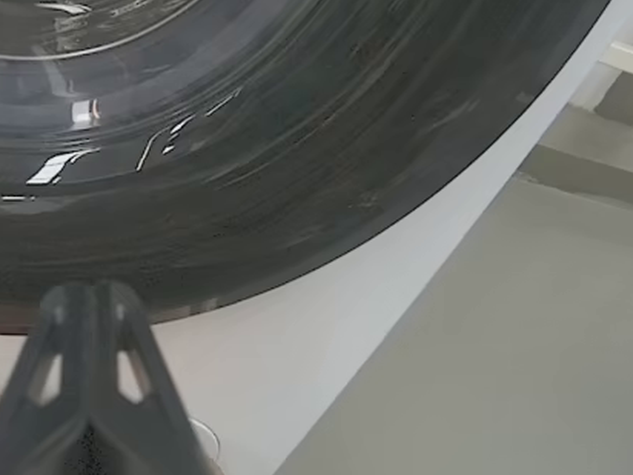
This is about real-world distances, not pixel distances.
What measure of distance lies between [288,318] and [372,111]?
17.2cm

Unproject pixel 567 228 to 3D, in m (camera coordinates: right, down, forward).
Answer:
(0.387, -0.018, 1.363)

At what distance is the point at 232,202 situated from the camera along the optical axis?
0.36 meters

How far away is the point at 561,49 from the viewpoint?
34.2 cm

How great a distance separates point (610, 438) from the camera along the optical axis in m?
0.97

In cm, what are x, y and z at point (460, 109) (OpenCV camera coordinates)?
(6.0, -5.6, 35.4)

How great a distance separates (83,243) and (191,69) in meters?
0.10

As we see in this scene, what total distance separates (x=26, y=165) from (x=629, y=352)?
0.96 meters

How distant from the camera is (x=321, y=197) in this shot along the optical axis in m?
0.37

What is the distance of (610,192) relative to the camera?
159.0cm

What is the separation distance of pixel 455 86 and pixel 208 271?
0.466 ft

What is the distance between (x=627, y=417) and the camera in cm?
101.4

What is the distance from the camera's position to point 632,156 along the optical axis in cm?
163.3

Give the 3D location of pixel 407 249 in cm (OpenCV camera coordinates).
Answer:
(5.0, 0.7, 46.3)

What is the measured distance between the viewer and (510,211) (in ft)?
4.31

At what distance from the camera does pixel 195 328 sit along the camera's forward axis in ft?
1.53

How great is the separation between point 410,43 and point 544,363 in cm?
76.1
